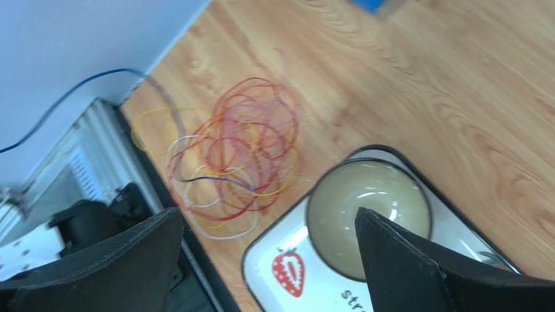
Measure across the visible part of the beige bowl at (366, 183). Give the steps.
Actual size ≈ 12.5 cm
Edge pixels: (315, 247), (414, 181)
Size in the image = sqrt((414 - 315)^2 + (247 - 181)^2) = 119 px
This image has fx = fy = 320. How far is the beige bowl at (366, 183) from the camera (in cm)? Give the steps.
Distance from the camera = focal length * actual size / size in the image = 320 * 12.5 / 119 = 33.6 cm
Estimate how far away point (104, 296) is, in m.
0.079
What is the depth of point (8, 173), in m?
0.660
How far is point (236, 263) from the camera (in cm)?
46.9
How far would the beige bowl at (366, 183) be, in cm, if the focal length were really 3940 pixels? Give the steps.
Distance from the camera = focal length * actual size / size in the image = 3940 * 12.5 / 119 = 413.9 cm
